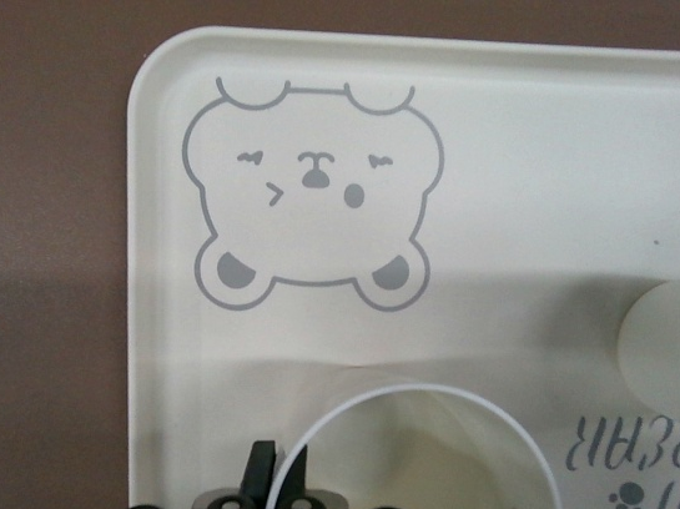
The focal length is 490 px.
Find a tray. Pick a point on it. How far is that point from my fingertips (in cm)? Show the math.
Where the fingertips would meet: pixel (278, 487), depth ≈ 16.4 cm
Tray: pixel (449, 212), depth ≈ 19.6 cm
Forward = object depth − fingertip depth = 19.6 − 16.4 = 3.2 cm
Right of the fingertips ≈ 6.8 cm
Down from the fingertips ≈ -10.0 cm
Straight-line distance = √(forward² + right² + down²) = √(3.2² + 6.8² + (-10.0)²) = 12.5 cm
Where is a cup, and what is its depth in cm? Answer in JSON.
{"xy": [427, 449], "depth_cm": 19.3}
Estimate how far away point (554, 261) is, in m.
0.20
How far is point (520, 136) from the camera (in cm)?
19.7
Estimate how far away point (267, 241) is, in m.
0.19
